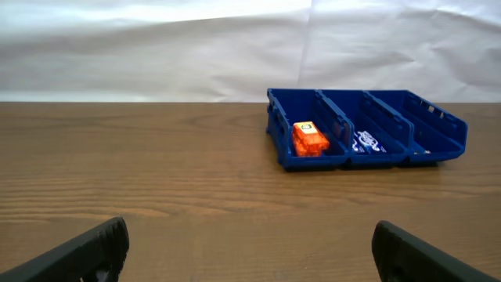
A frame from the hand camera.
With respect to the gripper tips, the lateral displacement of the blue tray at (412, 128) is 23.6 centimeters right.
The forward offset of the blue tray at (412, 128) from the gripper's fingertips along the approach axis is 29.6 centimeters.
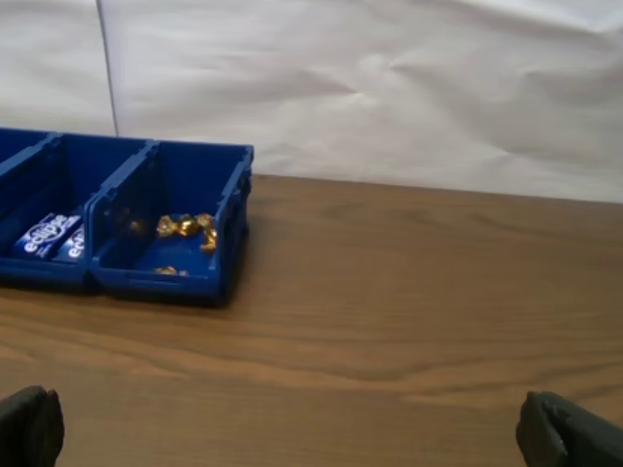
With respect to the gripper tips, the lateral displacement of the blue plastic tray at (29, 175) is 24.1 centimeters left.
The forward offset of the blue plastic tray at (29, 175) from the gripper's fingertips along the approach axis is 33.1 centimeters.
